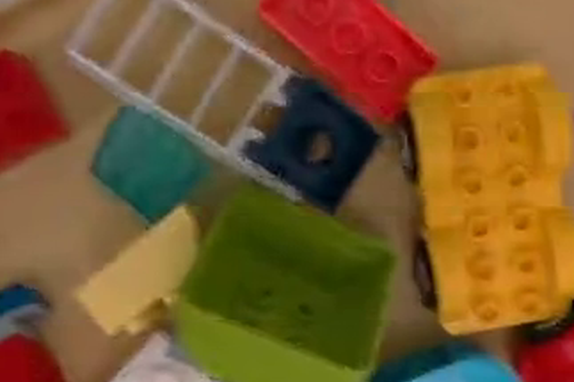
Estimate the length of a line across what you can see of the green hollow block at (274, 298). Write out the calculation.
Real size ≈ 6.3 cm
Opposite edges: (190, 268), (381, 337)
Size in pixels = sqrt((381 - 190)^2 + (337 - 268)^2) = 203 px
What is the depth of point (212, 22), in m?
0.245
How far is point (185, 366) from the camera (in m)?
0.255
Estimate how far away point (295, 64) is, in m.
0.262
